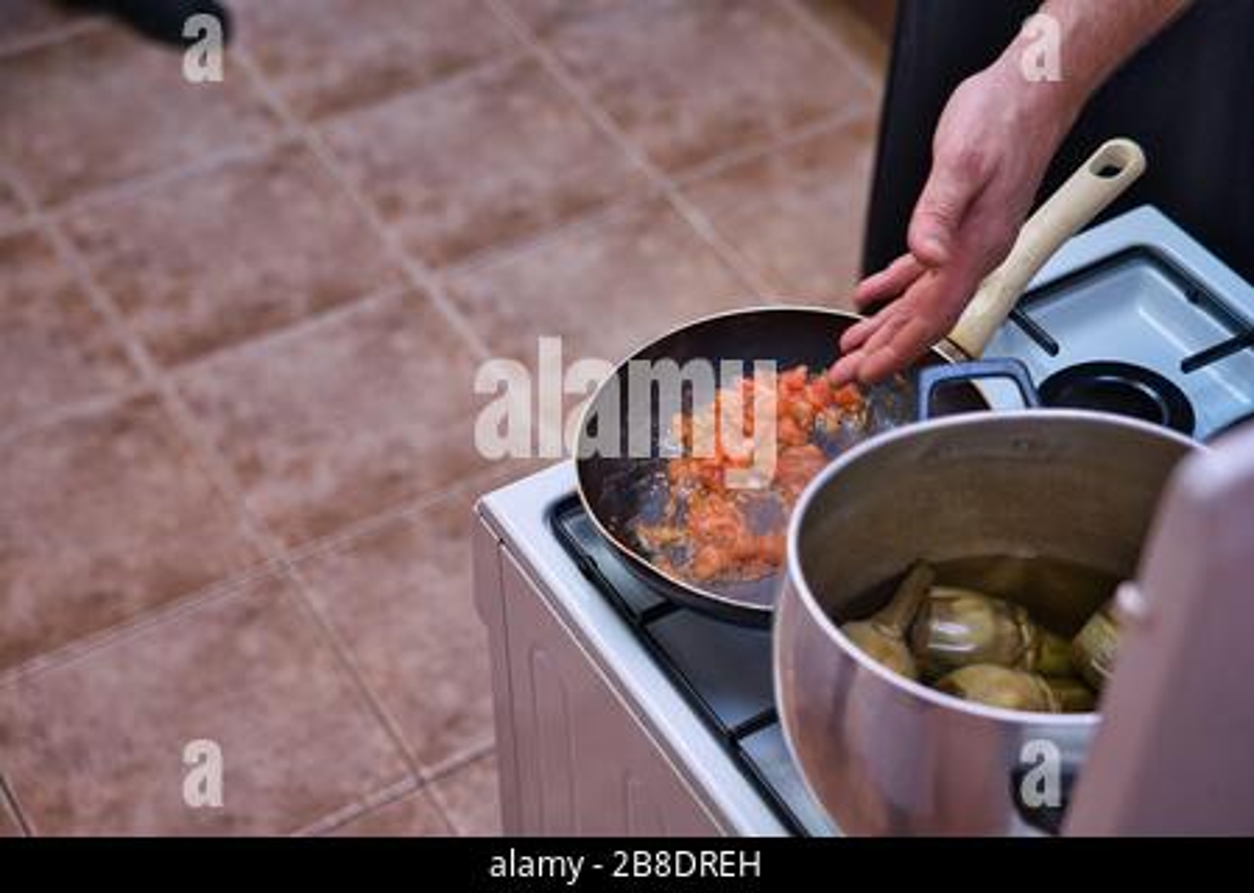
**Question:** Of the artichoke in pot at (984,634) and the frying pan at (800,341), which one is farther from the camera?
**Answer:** The frying pan

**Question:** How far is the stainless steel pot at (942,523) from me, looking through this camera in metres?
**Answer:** 1.48 m

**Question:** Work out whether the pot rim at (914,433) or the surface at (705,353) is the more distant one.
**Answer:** The surface at (705,353)

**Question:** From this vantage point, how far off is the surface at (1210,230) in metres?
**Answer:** 2.03 m

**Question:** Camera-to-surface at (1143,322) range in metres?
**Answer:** 1.79 m

